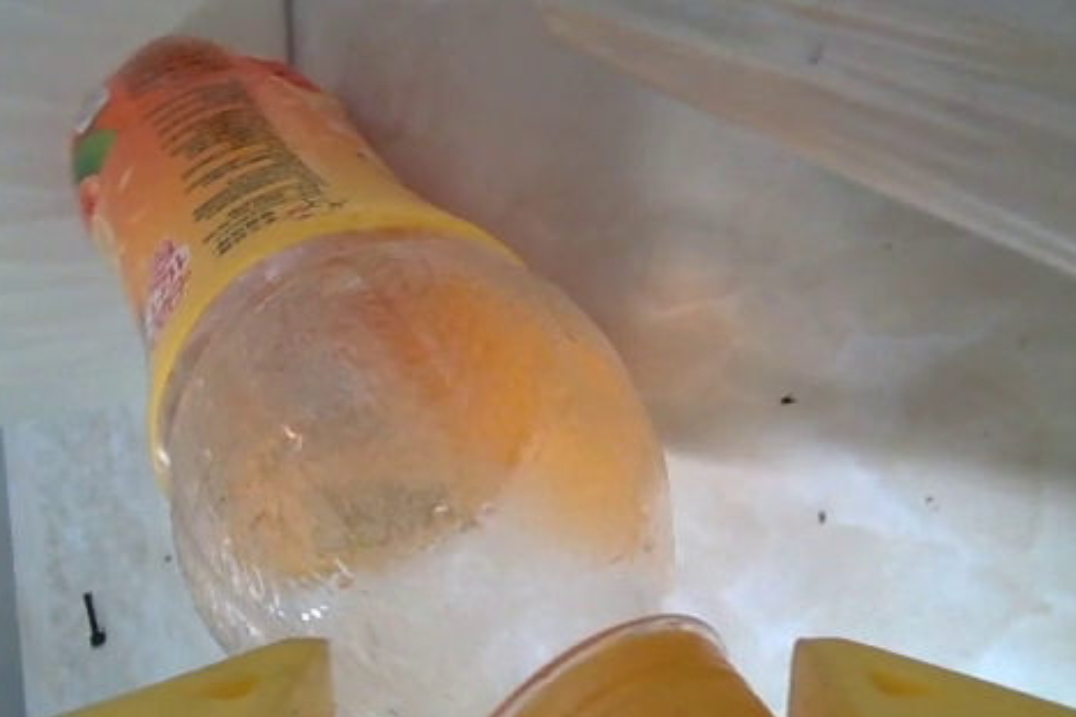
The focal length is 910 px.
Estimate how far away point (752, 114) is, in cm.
13.9
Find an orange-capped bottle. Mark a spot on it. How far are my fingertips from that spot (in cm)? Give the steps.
Where the fingertips would meet: pixel (566, 684), depth ~ 9.3 cm
Orange-capped bottle: pixel (379, 448), depth ~ 9.6 cm
Forward = object depth - fingertip depth = 9.6 - 9.3 = 0.3 cm
Right of the fingertips ~ -2.0 cm
Down from the fingertips ~ -2.4 cm
Straight-line distance = sqrt(forward**2 + right**2 + down**2) = sqrt(0.3**2 + (-2.0)**2 + (-2.4)**2) = 3.1 cm
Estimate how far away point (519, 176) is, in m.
0.181
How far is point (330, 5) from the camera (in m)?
0.229
